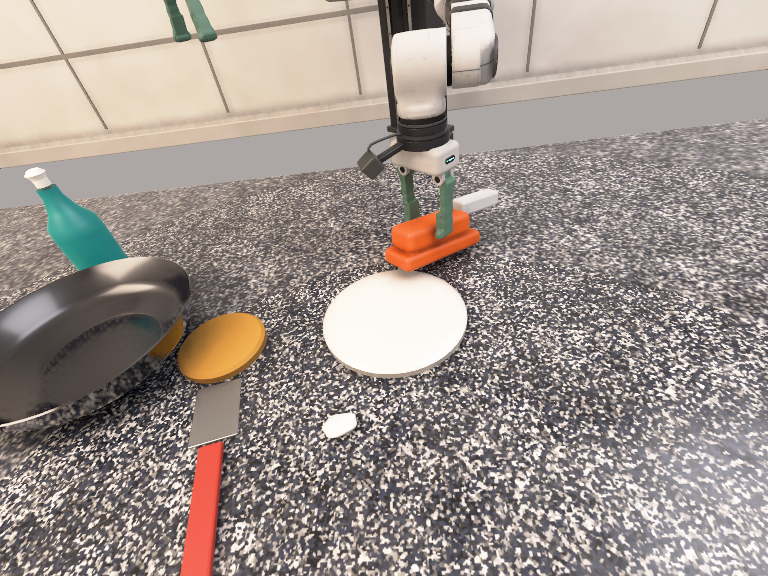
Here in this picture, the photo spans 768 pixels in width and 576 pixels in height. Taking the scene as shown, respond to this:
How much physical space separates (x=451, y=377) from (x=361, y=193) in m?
0.526

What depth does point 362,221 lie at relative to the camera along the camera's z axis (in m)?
0.741

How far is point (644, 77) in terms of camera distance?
1327mm

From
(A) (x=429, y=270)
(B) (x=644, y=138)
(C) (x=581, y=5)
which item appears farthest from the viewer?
(C) (x=581, y=5)

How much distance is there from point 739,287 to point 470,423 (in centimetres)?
41.2

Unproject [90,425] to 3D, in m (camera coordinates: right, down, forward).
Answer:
(-0.355, 0.166, 0.450)

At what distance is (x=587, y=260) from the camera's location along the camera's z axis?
0.566 metres

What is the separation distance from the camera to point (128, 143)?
1.505 metres

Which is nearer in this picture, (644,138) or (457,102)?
(644,138)

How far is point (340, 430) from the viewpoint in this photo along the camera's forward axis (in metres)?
0.396

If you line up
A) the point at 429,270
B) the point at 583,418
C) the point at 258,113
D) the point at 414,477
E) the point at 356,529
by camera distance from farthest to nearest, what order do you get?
1. the point at 258,113
2. the point at 429,270
3. the point at 583,418
4. the point at 414,477
5. the point at 356,529

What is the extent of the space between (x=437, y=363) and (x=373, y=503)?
6.68 inches

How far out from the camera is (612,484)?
13.05 inches

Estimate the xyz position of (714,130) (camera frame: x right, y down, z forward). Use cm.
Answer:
(75.9, -36.2, 85.4)

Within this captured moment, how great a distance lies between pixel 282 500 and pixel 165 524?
0.368 ft

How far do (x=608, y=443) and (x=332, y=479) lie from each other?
27.0 centimetres

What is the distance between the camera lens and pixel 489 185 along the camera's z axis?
78.8cm

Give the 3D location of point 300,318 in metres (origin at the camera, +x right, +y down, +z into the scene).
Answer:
(-0.123, 0.045, 0.548)

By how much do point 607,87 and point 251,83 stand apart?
1.324m

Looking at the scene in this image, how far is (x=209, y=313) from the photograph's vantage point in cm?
58.3

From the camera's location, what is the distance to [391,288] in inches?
21.61

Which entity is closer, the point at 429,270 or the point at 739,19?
the point at 429,270

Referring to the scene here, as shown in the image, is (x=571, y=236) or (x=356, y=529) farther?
(x=571, y=236)
